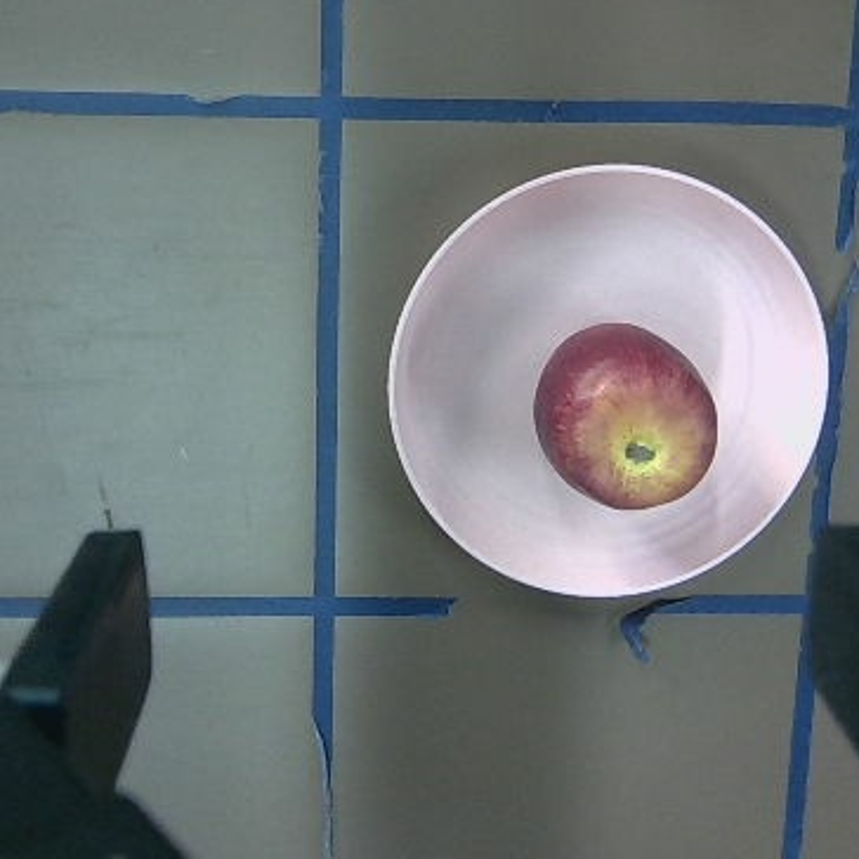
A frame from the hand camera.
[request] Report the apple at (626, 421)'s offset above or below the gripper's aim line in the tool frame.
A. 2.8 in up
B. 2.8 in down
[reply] B
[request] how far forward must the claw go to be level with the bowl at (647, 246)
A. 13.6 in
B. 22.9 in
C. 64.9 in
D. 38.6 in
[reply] A
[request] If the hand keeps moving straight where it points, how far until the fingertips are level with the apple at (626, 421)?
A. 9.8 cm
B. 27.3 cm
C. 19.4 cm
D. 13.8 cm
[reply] B
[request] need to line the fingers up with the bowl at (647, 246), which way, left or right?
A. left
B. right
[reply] B
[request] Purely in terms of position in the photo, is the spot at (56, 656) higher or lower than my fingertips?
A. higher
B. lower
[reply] B
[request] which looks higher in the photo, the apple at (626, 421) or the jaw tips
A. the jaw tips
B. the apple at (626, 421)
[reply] B
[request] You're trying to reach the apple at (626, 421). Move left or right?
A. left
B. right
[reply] B
